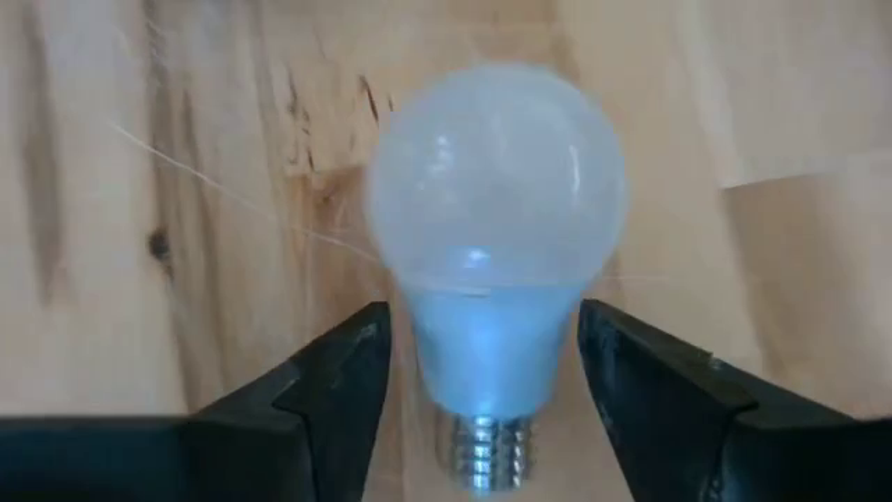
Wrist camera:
Counting only the direction the gripper points, the lightbulb is ahead of the jaw tips by 12 mm.
For a straight-on approach to the lightbulb, shift the end effector 2 mm to the right and 33 mm up.
